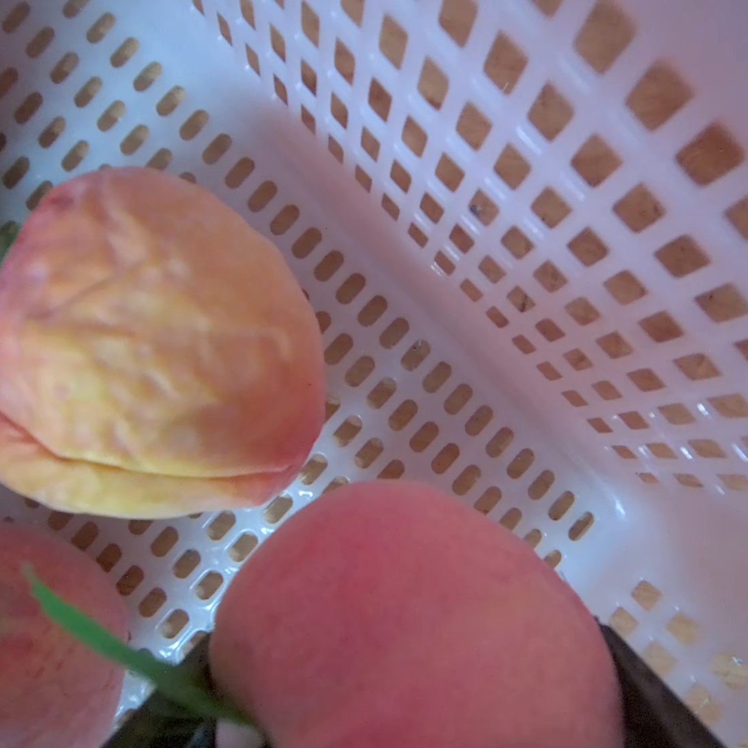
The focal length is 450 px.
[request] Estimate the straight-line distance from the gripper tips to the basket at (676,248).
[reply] Something like 8.9 centimeters.
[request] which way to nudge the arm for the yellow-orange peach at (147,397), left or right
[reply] For the yellow-orange peach at (147,397), it's left.
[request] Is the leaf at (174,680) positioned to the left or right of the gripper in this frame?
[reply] Going by the photo, left.
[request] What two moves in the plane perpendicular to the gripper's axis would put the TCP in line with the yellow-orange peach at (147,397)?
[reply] To line the gripper up with the yellow-orange peach at (147,397) in its own frame, it should move 4.7 centimeters left and 5.2 centimeters up.
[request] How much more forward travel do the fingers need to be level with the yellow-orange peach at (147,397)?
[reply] Looks like 0.8 centimeters.
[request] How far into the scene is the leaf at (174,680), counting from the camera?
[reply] The camera is 7.0 centimeters from the leaf at (174,680).
